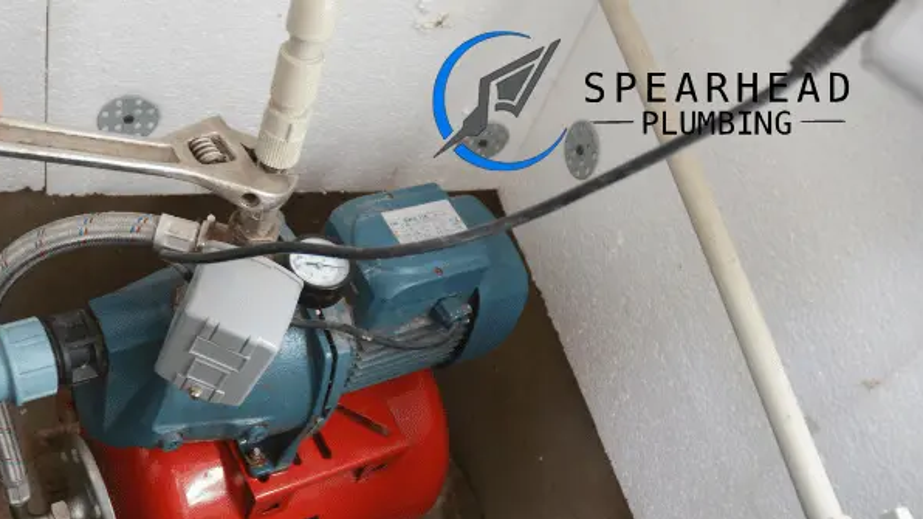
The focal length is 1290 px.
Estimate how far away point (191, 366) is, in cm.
96.8
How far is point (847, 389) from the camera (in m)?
1.041
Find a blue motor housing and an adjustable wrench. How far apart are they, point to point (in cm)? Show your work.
Blue motor housing: at (313, 352), depth ≈ 110.1 cm
Adjustable wrench: at (150, 157), depth ≈ 90.1 cm
Offset in the image plane ≈ 18.2 cm
Depth offset = 110.1 − 90.1 = 20.0 cm
Straight-line distance = √(offset in the image plane² + depth offset²) = √(18.2² + 20.0²) = 27.0 cm
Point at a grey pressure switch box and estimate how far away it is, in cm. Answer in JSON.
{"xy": [228, 329], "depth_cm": 93.0}
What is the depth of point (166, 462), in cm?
116.1
